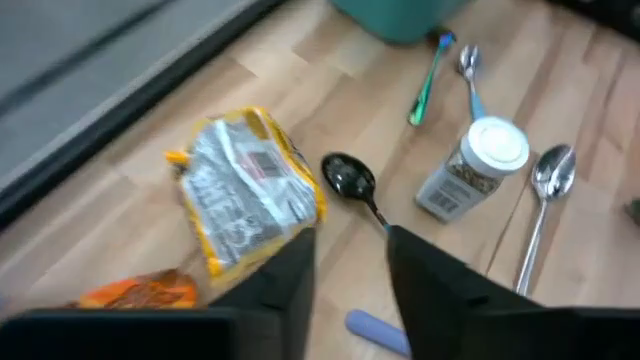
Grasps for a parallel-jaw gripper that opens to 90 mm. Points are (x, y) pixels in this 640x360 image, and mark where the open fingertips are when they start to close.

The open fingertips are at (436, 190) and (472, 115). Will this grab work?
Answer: Yes

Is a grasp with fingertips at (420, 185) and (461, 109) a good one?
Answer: No

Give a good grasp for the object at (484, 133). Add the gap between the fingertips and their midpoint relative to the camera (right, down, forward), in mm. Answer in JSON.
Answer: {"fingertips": [[438, 143], [515, 183]], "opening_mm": 66, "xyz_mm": [121, -16, 255]}

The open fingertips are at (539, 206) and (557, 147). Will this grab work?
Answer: Yes

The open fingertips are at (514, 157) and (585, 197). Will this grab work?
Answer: Yes

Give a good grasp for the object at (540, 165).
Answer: [[517, 154], [583, 196]]

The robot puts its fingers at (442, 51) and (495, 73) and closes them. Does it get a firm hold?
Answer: Yes

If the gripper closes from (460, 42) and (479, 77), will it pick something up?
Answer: No

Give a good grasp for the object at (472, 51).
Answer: [[448, 52], [487, 73]]

